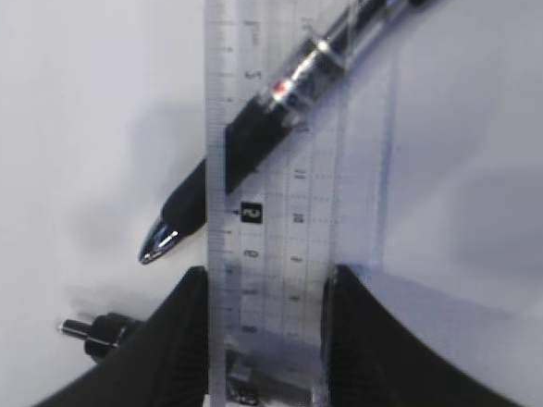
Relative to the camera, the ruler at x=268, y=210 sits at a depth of 111 mm.
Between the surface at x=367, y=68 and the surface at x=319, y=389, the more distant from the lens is the surface at x=319, y=389.
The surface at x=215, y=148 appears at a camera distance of 107 mm.
